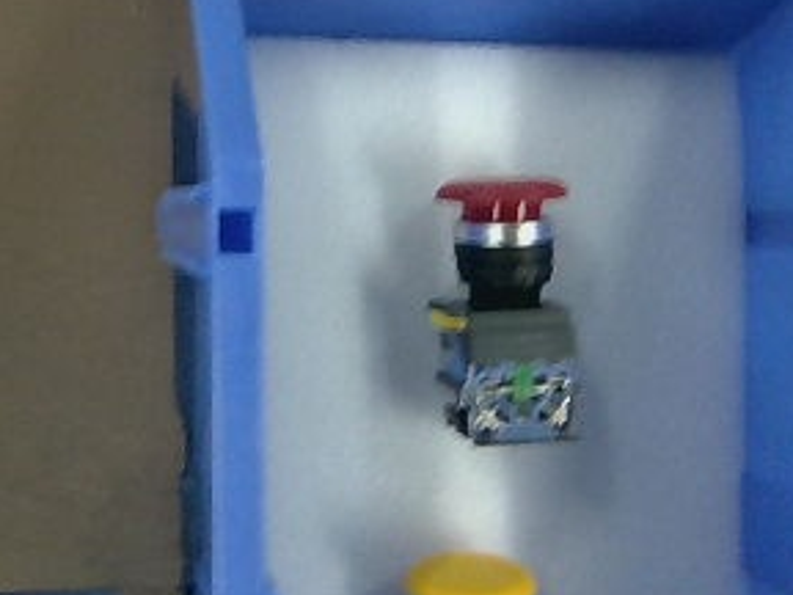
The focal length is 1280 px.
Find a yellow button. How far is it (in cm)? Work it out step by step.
Pixel: (461, 588)
Edge pixels: (408, 589), (535, 589)
Span in the image = 535 − 408 = 127 px
Physical span ≈ 3.7 cm
Distance = focal length × physical span / span in the image = 1280 × 3.7 / 127 = 37.3 cm
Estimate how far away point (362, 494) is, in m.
0.396
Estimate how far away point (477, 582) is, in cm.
37.8
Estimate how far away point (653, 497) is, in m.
0.408
